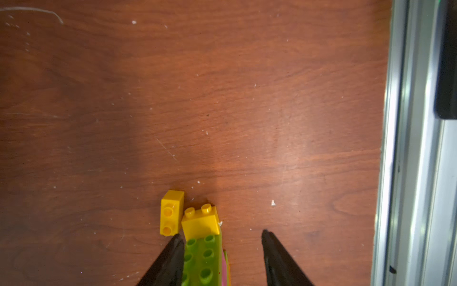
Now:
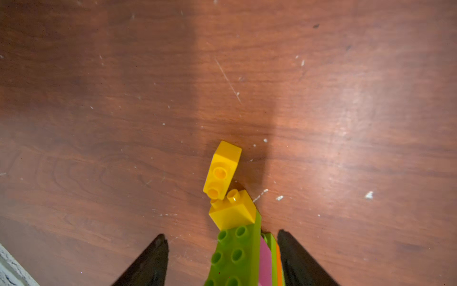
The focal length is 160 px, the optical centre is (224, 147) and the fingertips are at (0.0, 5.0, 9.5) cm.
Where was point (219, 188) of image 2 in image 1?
[171, 225]
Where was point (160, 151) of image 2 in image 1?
[119, 211]
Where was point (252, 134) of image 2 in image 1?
[188, 179]
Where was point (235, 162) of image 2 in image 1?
[178, 200]
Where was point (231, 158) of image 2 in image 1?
[175, 199]
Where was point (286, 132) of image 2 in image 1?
[210, 173]
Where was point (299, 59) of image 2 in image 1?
[204, 131]
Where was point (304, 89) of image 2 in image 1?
[212, 146]
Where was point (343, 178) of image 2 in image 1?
[255, 195]
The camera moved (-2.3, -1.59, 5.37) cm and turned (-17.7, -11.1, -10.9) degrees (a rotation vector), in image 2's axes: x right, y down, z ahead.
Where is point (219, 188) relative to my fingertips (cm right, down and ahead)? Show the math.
Same point in image 1: (171, 225)
Lens distortion: small, but non-square pixels can throw off triangulation
Depth by eye ≈ 11.2 cm
Right of the camera ≈ -0.4 cm
Down from the camera ≈ 2.7 cm
Offset = (right, down, depth) − fingertips = (-0.4, 2.7, 11.2) − (0.0, 5.0, 9.5) = (-0.4, -2.3, 1.7) cm
Would the fingertips close on that exact spot? no
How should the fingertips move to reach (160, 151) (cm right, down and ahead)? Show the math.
Same point in image 1: (119, 211)
Lens distortion: small, but non-square pixels can throw off triangulation
Depth by eye ≈ 13.9 cm
Right of the camera = (x − centre x) × depth / focal length = (160 − 224) × 13.9 / 160 = -5.6 cm
Down from the camera = (y − centre y) × depth / focal length = (151 − 147) × 13.9 / 160 = 0.3 cm
Offset = (right, down, depth) − fingertips = (-5.6, 0.3, 13.9) − (0.0, 5.0, 9.5) = (-5.6, -4.7, 4.4) cm
Would the fingertips close on that exact spot? no
